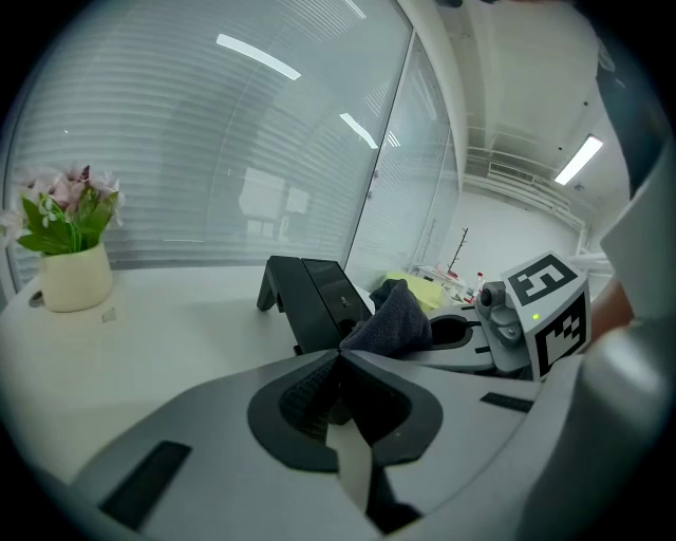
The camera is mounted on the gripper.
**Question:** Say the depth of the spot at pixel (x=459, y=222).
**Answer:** Roughly 100.1 in from the viewpoint.

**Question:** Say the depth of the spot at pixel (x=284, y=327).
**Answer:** Roughly 9.3 in from the viewpoint.

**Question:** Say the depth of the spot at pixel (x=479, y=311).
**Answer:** Roughly 5.4 in from the viewpoint.

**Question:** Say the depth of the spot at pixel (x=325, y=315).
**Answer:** Roughly 6.9 in from the viewpoint.

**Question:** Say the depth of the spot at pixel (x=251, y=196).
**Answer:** Roughly 13.9 in from the viewpoint.

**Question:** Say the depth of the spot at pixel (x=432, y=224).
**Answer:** Roughly 63.1 in from the viewpoint.

